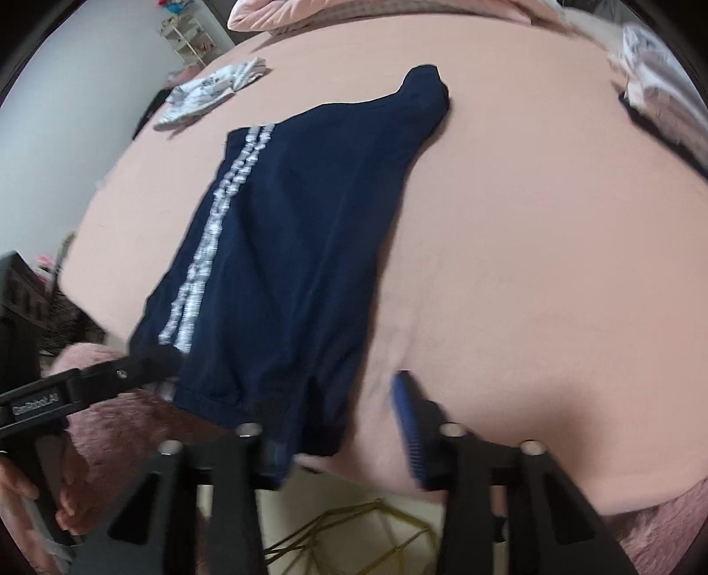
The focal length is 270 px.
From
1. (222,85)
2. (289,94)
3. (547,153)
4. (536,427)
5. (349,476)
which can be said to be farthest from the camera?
(222,85)

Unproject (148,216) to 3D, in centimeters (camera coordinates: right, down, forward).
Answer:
(-27.7, -12.2, 28.3)

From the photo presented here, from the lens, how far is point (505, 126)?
164 mm

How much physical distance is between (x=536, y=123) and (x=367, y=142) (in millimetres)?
150

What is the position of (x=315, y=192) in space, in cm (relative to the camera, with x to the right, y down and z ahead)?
(-2.5, -7.2, 16.3)

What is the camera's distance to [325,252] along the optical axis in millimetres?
140

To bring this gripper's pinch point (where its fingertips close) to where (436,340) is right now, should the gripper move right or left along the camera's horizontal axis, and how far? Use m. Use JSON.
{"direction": "right", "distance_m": 0.038}

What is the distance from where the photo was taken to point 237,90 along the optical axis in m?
0.388

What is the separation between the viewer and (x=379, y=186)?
0.156 m

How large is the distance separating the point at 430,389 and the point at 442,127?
0.195m

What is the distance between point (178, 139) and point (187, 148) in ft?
0.338

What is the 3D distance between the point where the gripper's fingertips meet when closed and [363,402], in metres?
0.011

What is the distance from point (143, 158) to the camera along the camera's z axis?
443 millimetres

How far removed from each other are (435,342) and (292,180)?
13.8cm

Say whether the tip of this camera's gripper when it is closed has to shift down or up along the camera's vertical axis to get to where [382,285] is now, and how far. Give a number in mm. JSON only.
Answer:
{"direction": "up", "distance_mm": 48}

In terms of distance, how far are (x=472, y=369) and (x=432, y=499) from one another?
0.218 ft

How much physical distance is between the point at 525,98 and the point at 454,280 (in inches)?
8.67

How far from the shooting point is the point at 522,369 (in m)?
0.112

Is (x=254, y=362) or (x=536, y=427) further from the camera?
(x=254, y=362)

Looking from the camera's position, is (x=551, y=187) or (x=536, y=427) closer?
(x=536, y=427)

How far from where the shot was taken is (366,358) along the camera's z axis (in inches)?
5.41

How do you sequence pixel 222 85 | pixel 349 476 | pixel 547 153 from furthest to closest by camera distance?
pixel 222 85 → pixel 547 153 → pixel 349 476

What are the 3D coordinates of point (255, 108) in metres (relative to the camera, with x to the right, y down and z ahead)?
(-0.144, -0.287, 0.306)

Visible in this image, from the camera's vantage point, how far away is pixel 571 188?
0.131 m

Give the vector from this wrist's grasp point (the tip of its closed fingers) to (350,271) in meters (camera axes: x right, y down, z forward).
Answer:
(-0.003, -0.054, 0.008)

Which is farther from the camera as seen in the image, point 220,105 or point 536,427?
point 220,105

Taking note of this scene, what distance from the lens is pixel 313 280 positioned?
0.138m
